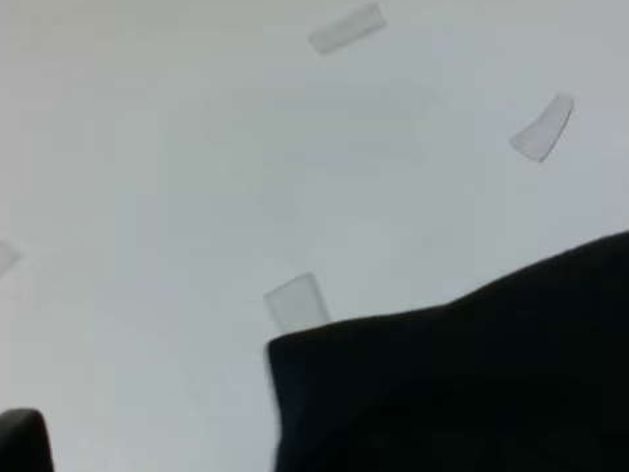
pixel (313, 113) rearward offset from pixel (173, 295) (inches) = 1.6
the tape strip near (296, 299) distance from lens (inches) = 10.1
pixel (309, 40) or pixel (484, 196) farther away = pixel (309, 40)
